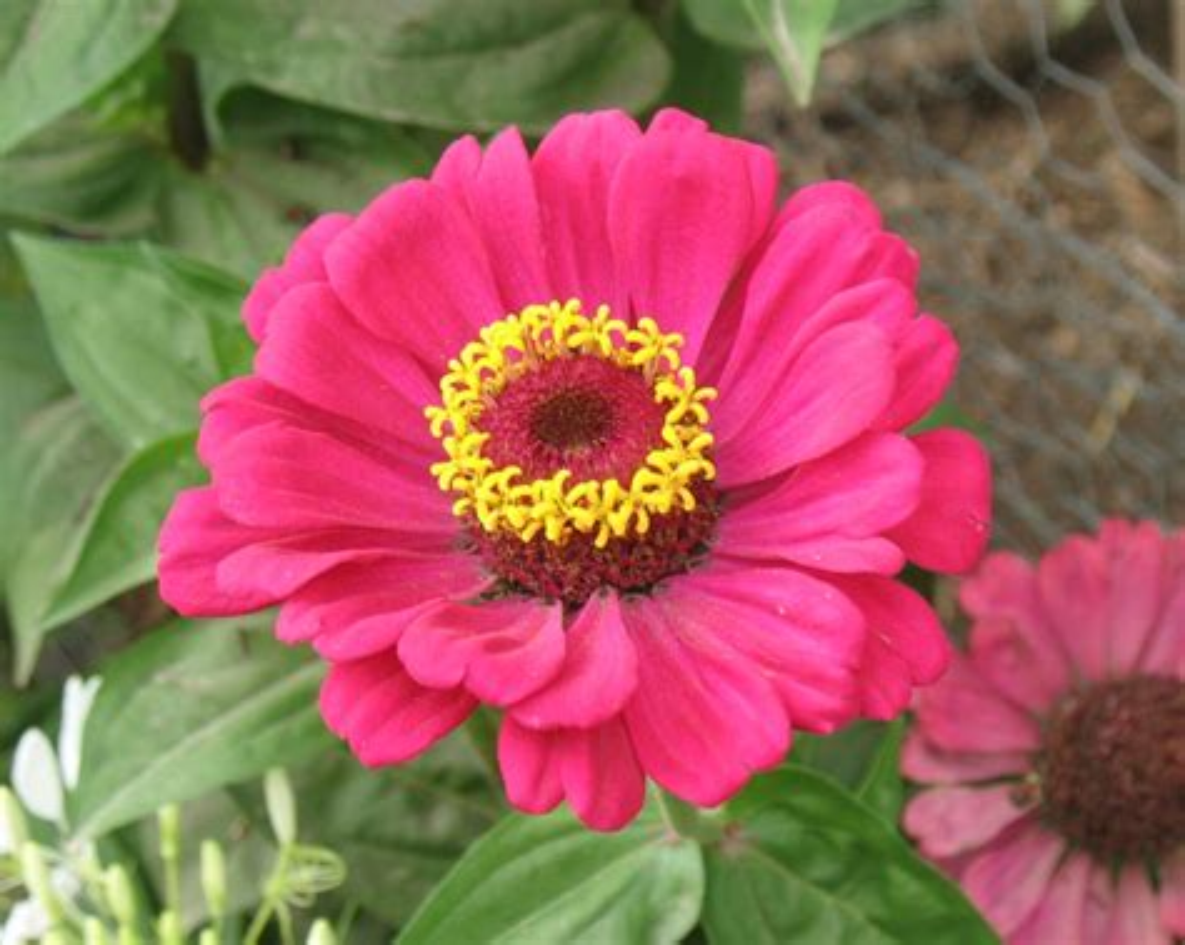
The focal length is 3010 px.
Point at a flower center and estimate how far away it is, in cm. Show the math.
Pixel: (576, 451)
Endpoints: (496, 323), (656, 581)
Size in pixels = √((656 − 496)² + (581 − 323)²) = 304 px
Physical size ≈ 2.8 cm
Distance = focal length × physical size / size in pixels = 3010 × 2.8 / 304 = 27.7 cm
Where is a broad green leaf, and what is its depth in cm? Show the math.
Pixel: (193, 721)
Endpoints: (71, 796), (318, 661)
Size in pixels = √((318 − 71)² + (796 − 661)²) = 281 px
Physical size ≈ 3.0 cm
Distance = focal length × physical size / size in pixels = 3010 × 3.0 / 281 = 32.1 cm
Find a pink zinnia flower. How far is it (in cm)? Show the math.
Pixel: (588, 466)
Endpoints: (206, 458), (986, 466)
Size in pixels = √((986 − 206)² + (466 − 458)²) = 780 px
Physical size ≈ 7.1 cm
Distance = focal length × physical size / size in pixels = 3010 × 7.1 / 780 = 27.4 cm
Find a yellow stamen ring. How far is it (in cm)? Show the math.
Pixel: (558, 491)
Endpoints: (428, 421), (711, 436)
Size in pixels = √((711 − 428)² + (436 − 421)²) = 283 px
Physical size ≈ 2.6 cm
Distance = focal length × physical size / size in pixels = 3010 × 2.6 / 283 = 27.7 cm
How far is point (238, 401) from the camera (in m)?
0.270
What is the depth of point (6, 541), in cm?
37.4
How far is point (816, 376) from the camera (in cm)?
26.2
